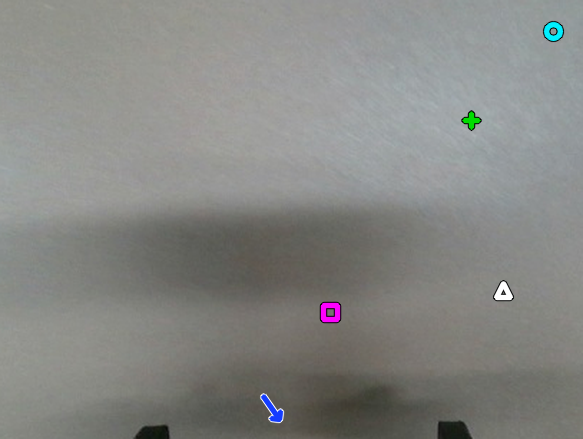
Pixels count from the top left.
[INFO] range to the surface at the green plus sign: 17.4 cm
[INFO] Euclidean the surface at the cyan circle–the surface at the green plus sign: 3.7 cm
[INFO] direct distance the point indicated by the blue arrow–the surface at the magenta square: 4.1 cm
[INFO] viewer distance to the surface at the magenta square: 18.4 cm
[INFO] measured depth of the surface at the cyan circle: 17.0 cm
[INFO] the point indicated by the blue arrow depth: 18.8 cm
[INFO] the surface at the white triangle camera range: 17.7 cm
